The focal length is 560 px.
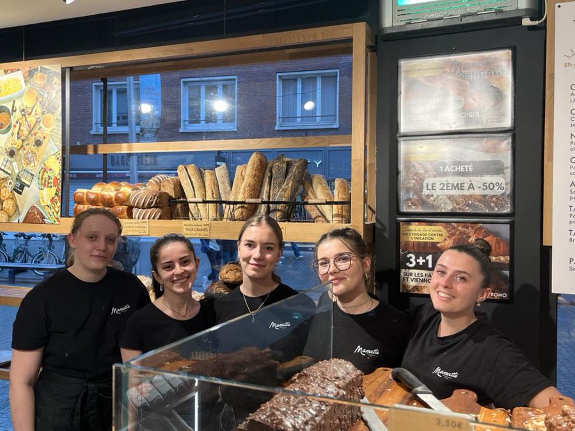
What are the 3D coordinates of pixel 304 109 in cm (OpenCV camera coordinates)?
(8, -50, 265)

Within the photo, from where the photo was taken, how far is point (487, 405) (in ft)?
4.79

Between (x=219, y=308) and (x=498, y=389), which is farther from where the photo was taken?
(x=219, y=308)

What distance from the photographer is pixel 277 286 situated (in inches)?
78.1

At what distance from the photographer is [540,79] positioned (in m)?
2.16

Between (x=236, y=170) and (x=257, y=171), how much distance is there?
0.14 meters

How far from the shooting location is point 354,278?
179 centimetres

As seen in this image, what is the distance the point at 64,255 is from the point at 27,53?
1.23 metres

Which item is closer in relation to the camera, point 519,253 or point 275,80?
point 519,253

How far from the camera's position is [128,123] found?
9.88ft

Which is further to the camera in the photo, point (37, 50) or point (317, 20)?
point (37, 50)

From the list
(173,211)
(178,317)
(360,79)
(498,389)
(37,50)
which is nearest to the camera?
(498,389)

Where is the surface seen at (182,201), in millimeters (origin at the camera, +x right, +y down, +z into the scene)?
(-495, -65, 2600)

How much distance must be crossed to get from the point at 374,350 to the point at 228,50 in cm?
148

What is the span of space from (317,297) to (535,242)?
1234 mm

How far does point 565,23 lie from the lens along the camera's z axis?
2.01 meters

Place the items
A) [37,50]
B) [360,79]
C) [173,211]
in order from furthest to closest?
[37,50] → [173,211] → [360,79]

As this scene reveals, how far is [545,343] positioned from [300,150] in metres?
1.32

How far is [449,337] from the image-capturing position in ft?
5.27

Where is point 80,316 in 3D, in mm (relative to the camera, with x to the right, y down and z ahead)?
(-724, 354, 1906)

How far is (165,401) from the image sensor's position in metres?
0.82

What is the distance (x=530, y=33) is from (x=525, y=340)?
3.88 ft

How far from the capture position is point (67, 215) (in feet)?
9.27
